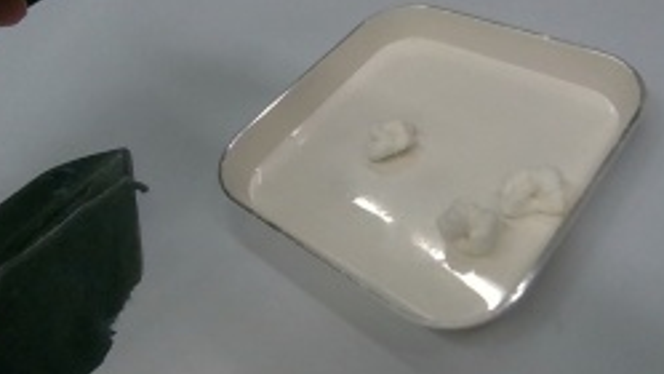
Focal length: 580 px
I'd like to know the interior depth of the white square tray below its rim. 15 mm
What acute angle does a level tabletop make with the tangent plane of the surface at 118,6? 0 deg
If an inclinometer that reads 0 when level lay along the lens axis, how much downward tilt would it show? 48 deg
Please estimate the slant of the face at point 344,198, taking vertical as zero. 89 deg
